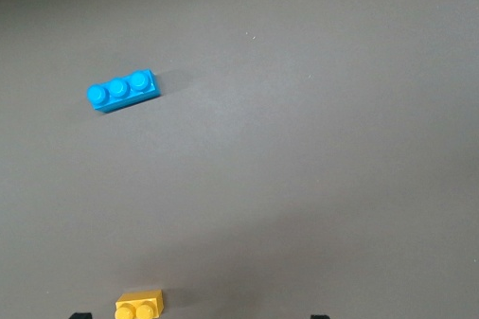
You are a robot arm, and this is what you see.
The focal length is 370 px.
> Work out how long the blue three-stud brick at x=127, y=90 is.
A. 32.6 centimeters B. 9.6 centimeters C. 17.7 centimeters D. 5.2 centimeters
B
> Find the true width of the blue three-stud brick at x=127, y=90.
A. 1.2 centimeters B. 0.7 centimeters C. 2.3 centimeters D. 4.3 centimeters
D
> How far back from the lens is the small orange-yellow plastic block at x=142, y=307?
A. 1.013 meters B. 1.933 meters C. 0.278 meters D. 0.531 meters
D
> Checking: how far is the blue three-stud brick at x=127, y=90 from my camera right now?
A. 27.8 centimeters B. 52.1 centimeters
B
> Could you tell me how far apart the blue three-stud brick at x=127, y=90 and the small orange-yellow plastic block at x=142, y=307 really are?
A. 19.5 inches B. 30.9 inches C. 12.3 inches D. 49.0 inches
C
